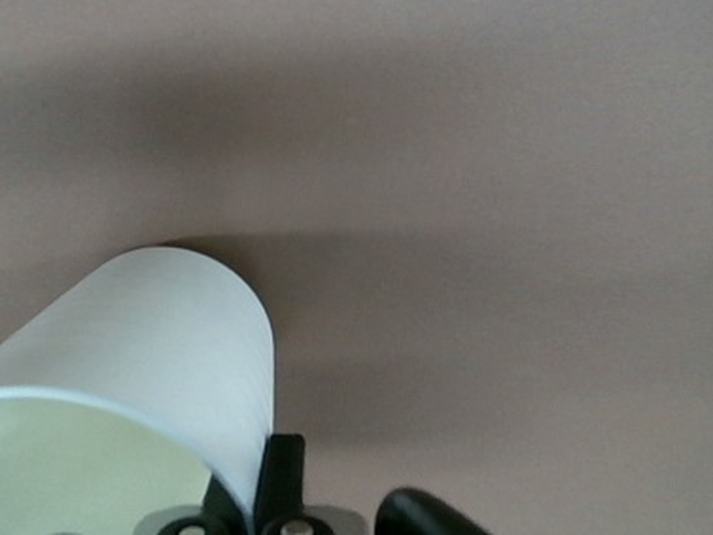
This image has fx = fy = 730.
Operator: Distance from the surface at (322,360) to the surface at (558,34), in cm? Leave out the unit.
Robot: 10.7
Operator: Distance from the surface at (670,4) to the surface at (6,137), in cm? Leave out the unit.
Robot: 17.0
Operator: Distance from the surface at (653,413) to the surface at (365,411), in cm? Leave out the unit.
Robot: 8.2
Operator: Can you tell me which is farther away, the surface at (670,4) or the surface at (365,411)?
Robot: surface at (365,411)
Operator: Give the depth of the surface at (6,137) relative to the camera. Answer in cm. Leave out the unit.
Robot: 18.5
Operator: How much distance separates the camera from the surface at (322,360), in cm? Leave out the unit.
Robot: 21.1
